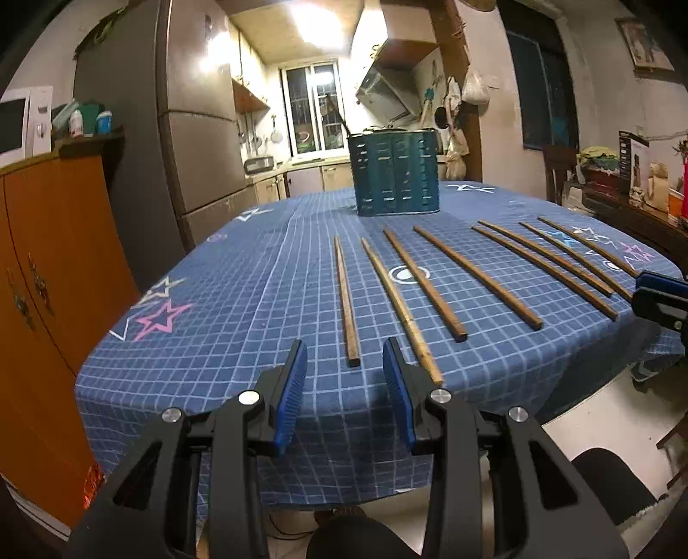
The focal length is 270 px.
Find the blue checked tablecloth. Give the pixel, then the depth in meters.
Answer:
[236,280], 0.271 meters

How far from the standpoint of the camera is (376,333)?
0.540 feet

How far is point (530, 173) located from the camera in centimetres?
133.1

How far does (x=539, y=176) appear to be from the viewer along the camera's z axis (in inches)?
52.93

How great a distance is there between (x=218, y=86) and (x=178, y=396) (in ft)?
4.017

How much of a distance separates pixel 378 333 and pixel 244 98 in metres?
2.908

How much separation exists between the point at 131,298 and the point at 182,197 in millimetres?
382

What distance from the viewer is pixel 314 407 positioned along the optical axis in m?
0.118

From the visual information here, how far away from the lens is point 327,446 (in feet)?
0.407

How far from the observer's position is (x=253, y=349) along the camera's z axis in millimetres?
163

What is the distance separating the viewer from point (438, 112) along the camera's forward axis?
1286 millimetres

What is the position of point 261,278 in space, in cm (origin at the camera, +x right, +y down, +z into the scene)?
(-8.8, -0.6, 26.7)

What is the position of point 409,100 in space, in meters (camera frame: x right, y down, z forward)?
(0.559, -1.600, 1.840)

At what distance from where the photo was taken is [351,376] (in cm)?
13.4

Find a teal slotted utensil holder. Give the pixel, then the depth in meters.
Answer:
(396, 171), 0.396 meters

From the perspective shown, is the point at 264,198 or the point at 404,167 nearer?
the point at 404,167

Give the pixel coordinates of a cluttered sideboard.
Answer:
(623,189)

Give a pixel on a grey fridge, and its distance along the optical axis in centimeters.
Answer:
[201,128], 73.3 centimeters

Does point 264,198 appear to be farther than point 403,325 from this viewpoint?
Yes

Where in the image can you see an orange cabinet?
(51, 257)

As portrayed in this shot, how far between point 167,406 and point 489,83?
1855 mm
